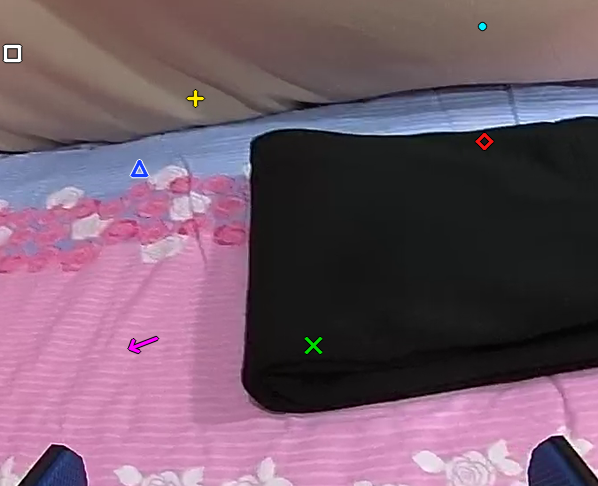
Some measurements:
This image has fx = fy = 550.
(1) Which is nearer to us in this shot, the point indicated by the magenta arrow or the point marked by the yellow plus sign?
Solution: point indicated by the magenta arrow
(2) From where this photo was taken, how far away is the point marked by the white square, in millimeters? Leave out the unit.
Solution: 455
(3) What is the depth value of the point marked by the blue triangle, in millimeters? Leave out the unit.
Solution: 500
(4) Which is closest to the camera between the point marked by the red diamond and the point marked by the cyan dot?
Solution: point marked by the red diamond
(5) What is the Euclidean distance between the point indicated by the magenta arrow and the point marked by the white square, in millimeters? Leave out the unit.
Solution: 336
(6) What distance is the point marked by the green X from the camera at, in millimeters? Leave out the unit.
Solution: 245
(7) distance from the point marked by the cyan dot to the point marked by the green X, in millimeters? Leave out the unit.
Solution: 320
